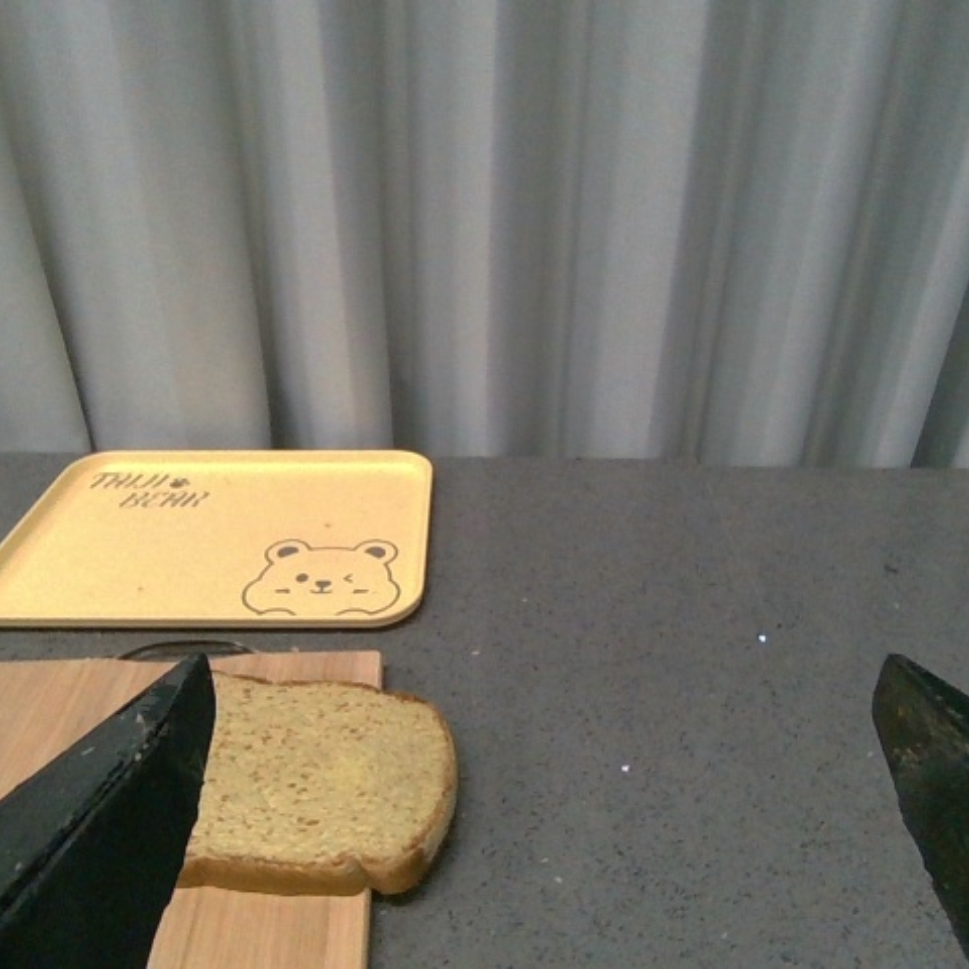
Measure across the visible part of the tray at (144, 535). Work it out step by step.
True size: about 31.2 cm
Opposite edges: (7, 539), (426, 539)
Apparent size = 426 - 7 = 419 px
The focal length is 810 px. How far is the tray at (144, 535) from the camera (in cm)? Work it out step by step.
Depth = focal length * true size / apparent size = 810 * 31.2 / 419 = 60.3 cm
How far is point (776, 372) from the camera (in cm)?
69.3
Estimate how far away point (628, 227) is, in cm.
63.4
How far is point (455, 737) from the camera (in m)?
0.437
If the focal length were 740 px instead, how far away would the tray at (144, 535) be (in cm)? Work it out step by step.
Depth = focal length * true size / apparent size = 740 * 31.2 / 419 = 55.1 cm
